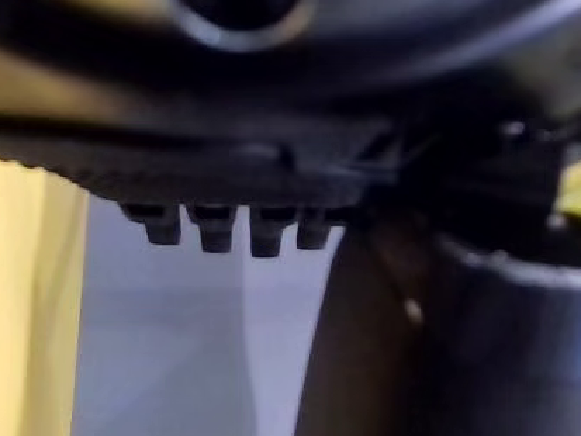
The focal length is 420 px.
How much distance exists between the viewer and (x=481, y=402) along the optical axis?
43 millimetres

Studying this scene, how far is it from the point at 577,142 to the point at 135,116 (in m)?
0.054

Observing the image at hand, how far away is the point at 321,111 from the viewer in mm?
50

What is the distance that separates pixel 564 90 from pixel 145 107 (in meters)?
0.048

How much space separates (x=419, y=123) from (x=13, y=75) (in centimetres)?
4.5

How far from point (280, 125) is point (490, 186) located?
0.027 metres

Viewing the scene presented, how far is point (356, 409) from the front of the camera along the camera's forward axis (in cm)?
5.3

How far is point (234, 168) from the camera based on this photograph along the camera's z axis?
59 millimetres

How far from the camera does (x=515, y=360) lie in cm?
4.2

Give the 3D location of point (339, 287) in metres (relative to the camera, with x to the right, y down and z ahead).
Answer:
(0.008, 0.011, 0.066)

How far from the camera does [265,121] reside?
1.97 inches

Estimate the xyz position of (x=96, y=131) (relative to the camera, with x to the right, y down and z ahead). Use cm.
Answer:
(-2.3, -1.0, 5.0)

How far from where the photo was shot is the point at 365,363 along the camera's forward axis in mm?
53

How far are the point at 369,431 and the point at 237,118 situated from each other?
40 millimetres

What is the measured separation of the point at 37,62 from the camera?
0.145ft

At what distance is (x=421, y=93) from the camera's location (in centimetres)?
5.0

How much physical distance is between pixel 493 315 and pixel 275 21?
37 mm

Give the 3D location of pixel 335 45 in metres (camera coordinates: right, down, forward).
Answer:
(0.004, -0.017, 0.047)
